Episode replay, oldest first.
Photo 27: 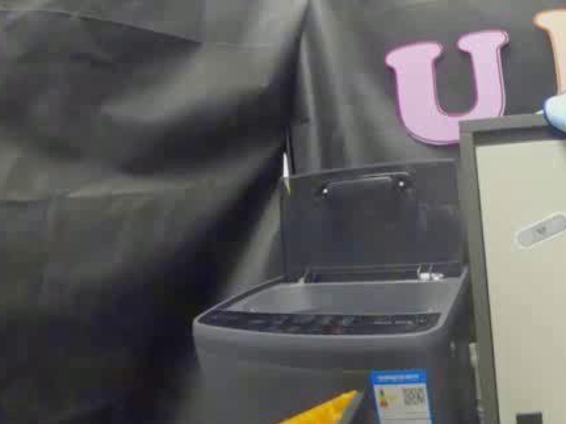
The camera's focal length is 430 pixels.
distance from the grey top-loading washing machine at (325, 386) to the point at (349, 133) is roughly 71.8 cm
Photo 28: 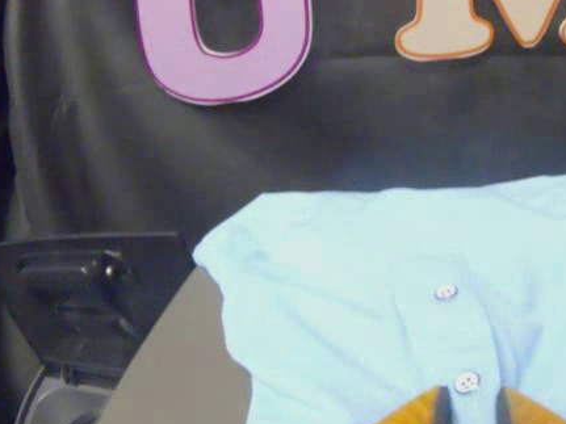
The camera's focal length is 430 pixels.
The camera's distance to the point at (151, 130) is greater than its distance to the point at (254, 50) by 9.3 cm.
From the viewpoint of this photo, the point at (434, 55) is 43.4 cm away.
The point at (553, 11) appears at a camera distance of 36.1 cm.
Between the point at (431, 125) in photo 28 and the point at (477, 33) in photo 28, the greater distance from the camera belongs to the point at (431, 125) in photo 28.
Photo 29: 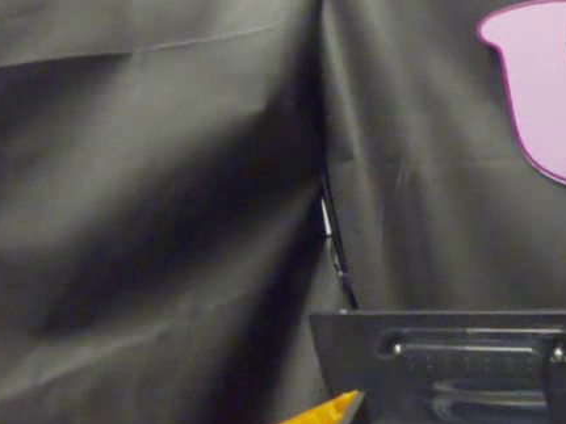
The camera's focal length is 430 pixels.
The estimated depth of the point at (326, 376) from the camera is 42.0 cm.
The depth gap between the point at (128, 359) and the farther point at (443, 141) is 10.3 cm.
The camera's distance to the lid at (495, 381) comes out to 29.1 cm.
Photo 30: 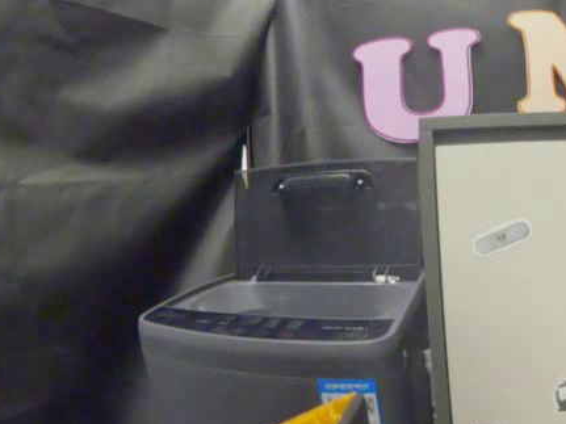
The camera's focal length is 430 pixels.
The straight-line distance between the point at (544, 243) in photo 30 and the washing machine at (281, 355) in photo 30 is 30.1 cm.
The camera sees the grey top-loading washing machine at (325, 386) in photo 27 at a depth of 47.0 cm.
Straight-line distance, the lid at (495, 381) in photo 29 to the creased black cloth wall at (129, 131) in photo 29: 45.5 cm.
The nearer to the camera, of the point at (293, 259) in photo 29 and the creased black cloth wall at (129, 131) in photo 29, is the creased black cloth wall at (129, 131) in photo 29.
